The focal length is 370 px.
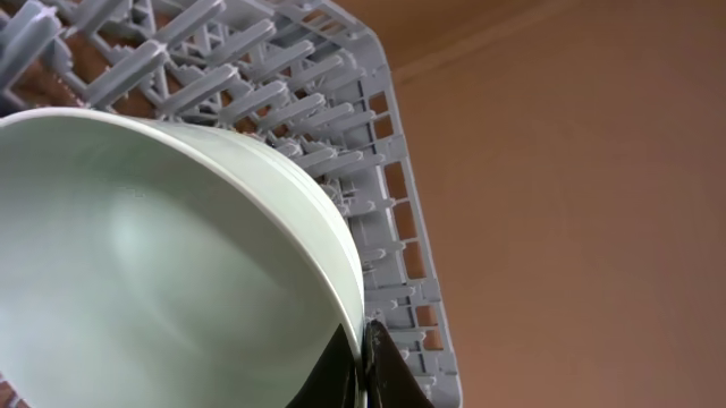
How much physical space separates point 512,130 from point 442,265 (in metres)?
0.262

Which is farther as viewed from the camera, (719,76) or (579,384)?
(579,384)

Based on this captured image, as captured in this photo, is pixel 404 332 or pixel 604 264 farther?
pixel 604 264

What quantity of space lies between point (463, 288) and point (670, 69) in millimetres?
446

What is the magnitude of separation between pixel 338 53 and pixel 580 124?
15.28 inches

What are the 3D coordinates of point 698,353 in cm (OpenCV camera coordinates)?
(46.2, 20.4, 49.7)

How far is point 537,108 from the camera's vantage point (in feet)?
1.950

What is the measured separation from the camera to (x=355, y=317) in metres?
0.081

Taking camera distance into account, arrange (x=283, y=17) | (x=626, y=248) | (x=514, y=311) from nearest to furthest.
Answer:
(x=283, y=17) < (x=626, y=248) < (x=514, y=311)

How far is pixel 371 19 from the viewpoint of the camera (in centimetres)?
56.0

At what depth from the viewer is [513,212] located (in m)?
0.610

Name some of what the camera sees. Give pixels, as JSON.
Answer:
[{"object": "pale bowl", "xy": [170, 261]}]

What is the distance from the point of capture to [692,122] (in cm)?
50.2

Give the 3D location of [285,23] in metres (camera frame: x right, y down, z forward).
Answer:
(-0.077, -0.187, 0.380)

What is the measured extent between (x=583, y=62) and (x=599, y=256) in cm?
29.8

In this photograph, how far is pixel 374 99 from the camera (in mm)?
503

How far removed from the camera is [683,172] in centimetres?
50.7

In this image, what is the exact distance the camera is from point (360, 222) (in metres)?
0.507
